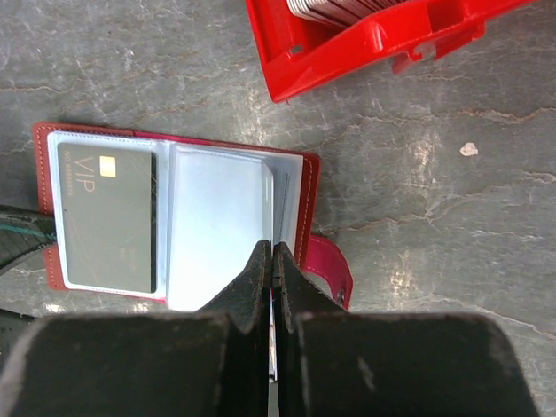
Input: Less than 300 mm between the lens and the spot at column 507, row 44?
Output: Yes.
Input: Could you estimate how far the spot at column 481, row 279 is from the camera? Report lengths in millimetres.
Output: Approximately 172 mm.
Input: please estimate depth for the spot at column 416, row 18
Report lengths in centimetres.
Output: I'd estimate 8.2 cm.
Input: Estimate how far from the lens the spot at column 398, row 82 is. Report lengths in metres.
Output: It's roughly 0.157 m from the lens.
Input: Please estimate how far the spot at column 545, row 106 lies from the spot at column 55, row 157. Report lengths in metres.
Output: Somewhere around 0.240 m.
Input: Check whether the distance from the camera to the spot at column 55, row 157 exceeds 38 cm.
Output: No.
